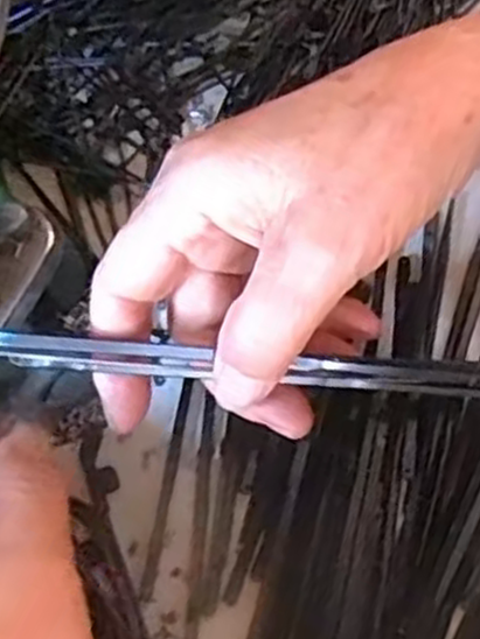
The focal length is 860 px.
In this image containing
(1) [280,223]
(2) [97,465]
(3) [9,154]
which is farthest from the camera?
(3) [9,154]

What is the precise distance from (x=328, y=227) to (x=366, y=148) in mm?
22

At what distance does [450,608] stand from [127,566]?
0.309 feet

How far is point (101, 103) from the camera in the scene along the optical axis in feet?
1.127

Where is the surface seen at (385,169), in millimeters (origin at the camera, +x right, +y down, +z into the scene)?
(36, -37, 209)

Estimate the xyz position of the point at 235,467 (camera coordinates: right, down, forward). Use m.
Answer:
(-0.001, 0.045, 0.271)

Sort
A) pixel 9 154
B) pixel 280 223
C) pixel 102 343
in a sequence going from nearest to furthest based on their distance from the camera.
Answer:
pixel 280 223 < pixel 102 343 < pixel 9 154

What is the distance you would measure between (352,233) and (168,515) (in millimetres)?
111

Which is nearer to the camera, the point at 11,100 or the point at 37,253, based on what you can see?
the point at 37,253

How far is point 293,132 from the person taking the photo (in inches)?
8.57

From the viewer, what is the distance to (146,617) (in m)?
0.254

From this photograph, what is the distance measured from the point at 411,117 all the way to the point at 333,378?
79 mm

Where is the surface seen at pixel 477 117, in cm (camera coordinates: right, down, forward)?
(6.0, -5.2, 21.3)

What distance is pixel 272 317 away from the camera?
0.727 ft

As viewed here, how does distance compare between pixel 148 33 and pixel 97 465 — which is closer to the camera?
pixel 97 465

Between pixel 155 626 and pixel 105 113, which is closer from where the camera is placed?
pixel 155 626

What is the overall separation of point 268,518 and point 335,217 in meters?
0.098

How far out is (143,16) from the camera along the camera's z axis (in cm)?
35.1

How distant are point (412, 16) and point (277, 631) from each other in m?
0.235

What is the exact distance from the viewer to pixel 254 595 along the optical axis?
0.251 meters

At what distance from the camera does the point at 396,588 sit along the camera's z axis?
24.1 cm

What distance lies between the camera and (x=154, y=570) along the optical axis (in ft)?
0.857

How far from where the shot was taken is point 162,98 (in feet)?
1.116
